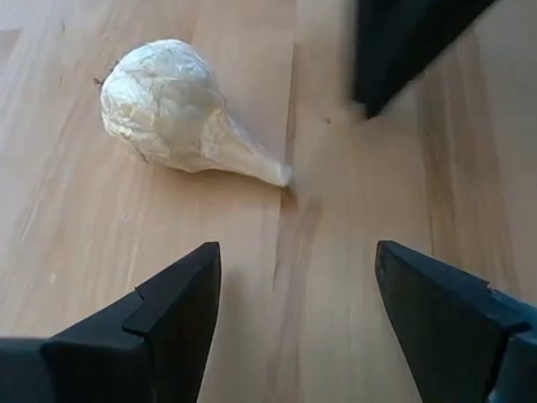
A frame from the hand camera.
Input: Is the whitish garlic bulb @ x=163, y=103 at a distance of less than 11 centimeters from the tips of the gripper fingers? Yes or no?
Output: Yes.
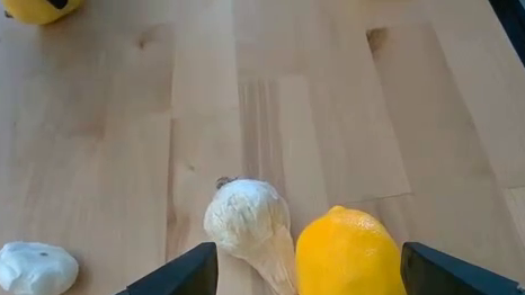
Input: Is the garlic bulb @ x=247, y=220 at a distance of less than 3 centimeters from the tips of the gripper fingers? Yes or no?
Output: No.
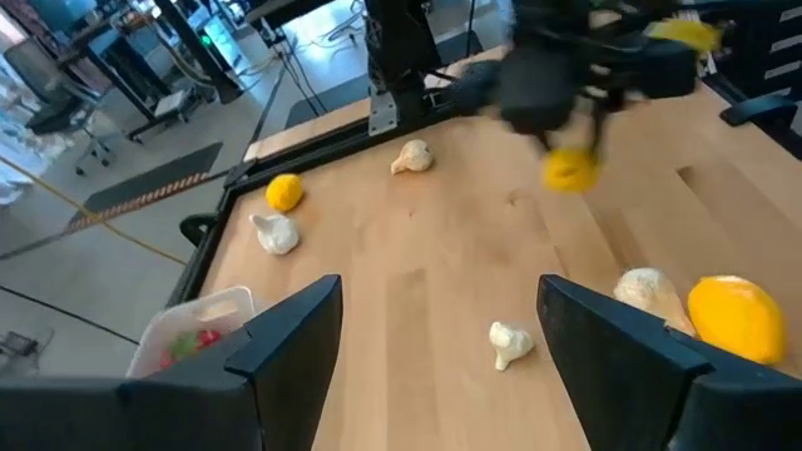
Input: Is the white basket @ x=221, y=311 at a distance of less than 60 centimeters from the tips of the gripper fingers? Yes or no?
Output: Yes.
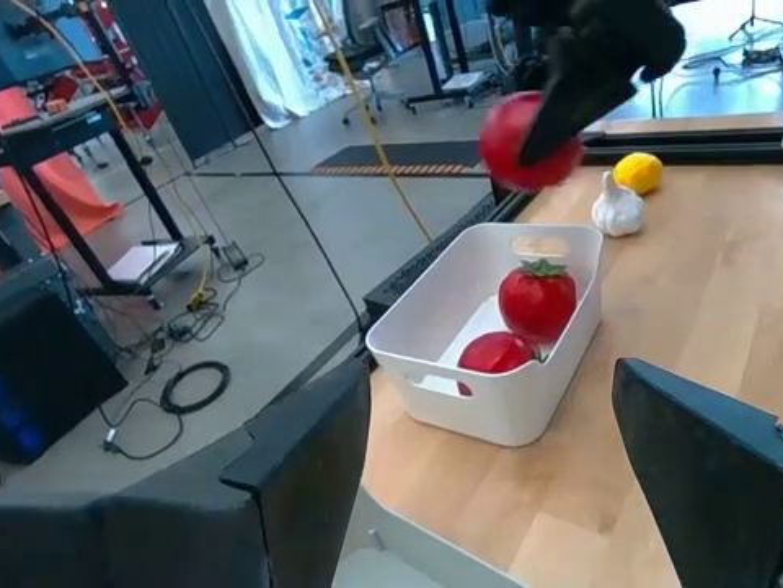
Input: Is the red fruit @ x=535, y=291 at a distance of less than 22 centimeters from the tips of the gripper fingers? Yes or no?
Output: No.
